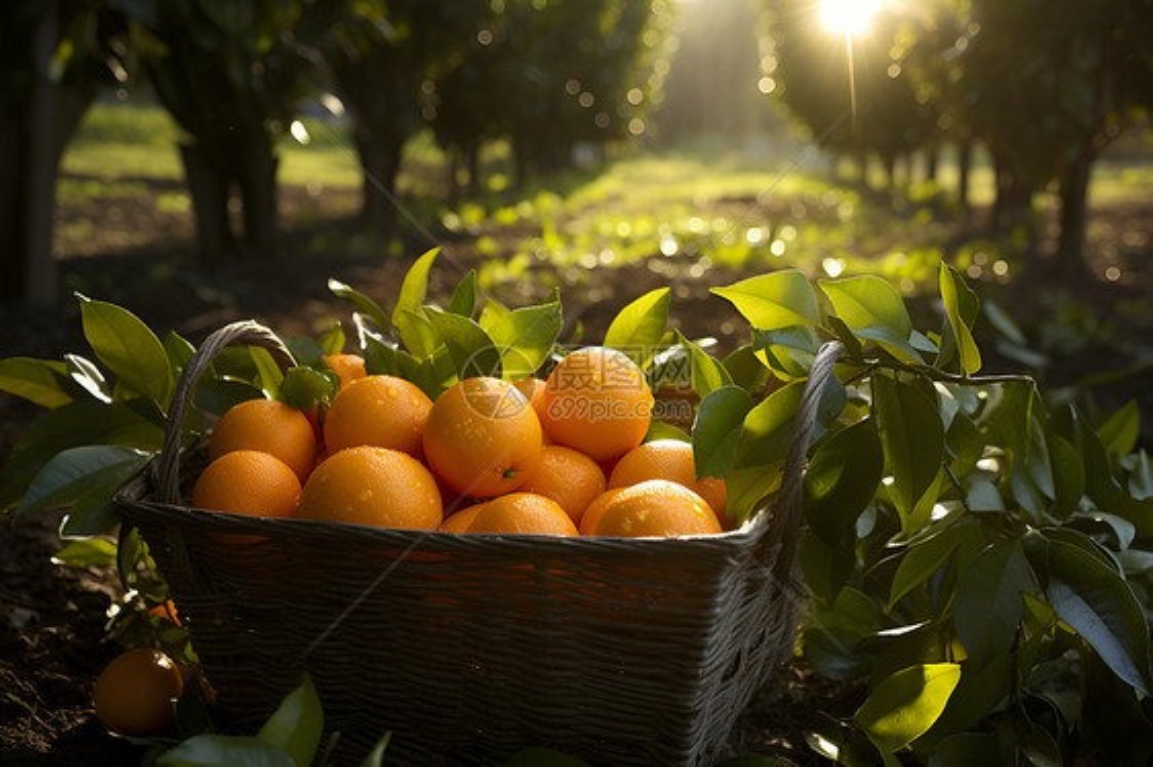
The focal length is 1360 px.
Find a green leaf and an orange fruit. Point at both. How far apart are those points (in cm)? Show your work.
Green leaf: pixel (909, 441), depth: about 79.1 cm
Orange fruit: pixel (372, 491), depth: about 77.5 cm
Offset in the image plane: about 31.1 cm
Depth offset = 79.1 - 77.5 = 1.6 cm
Distance = sqrt(offset in the image plane^2 + depth offset^2) = sqrt(31.1^2 + 1.6^2) = 31.1 cm
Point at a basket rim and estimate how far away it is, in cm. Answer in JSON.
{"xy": [292, 526], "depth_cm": 73.6}
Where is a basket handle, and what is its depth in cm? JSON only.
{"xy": [799, 458], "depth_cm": 74.1}
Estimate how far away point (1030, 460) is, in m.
0.880
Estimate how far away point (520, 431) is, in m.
0.819
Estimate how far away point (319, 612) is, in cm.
77.8
